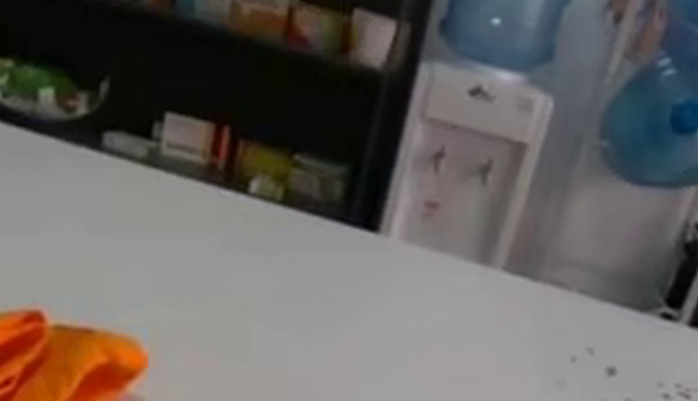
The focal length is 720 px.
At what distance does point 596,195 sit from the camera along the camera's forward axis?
189.3cm

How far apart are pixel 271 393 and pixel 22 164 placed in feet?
1.302

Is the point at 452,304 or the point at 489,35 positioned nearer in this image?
the point at 452,304

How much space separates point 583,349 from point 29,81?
70.26 inches

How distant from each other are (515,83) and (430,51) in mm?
285

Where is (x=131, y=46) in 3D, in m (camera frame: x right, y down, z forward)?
(-0.607, -0.424, 2.079)

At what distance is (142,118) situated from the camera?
2.125 metres

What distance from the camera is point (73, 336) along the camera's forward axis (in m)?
0.340

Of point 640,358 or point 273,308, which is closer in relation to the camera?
point 273,308

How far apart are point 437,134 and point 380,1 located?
504mm

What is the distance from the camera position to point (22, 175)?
0.642 m

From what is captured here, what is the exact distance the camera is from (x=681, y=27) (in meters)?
1.485

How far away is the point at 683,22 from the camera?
1476 millimetres

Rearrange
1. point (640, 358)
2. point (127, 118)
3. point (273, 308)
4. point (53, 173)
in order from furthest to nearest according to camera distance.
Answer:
point (127, 118) > point (53, 173) > point (640, 358) > point (273, 308)

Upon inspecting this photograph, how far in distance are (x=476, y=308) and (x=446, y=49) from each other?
1.269m

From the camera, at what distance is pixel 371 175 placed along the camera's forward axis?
6.507 feet

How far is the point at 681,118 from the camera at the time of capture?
1.390 m

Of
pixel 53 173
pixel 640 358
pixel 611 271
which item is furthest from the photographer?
pixel 611 271

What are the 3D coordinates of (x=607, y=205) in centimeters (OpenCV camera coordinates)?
(69.0, 1.7, 189.8)

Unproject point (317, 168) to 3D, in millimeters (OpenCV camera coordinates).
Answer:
(-83, -80, 1940)

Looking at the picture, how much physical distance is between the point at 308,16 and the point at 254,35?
17.9 centimetres

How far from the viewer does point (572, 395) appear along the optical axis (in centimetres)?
46.9

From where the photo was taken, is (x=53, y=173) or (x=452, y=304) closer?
(x=452, y=304)
